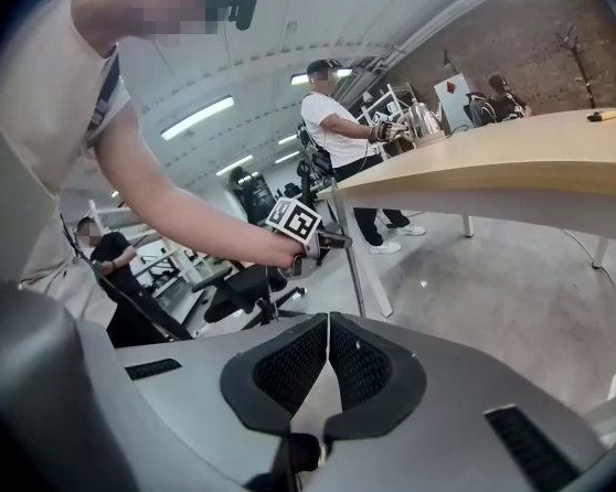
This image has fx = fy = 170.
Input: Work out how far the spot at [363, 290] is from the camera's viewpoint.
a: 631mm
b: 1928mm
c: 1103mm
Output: c
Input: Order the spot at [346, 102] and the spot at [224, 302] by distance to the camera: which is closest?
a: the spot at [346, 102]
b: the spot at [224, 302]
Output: b
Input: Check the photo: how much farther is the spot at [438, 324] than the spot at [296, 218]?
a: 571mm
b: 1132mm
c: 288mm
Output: c
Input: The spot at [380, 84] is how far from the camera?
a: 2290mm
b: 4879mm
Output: a
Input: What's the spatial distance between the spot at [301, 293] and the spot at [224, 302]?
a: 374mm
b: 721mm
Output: b
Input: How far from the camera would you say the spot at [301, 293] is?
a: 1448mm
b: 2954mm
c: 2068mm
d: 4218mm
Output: a
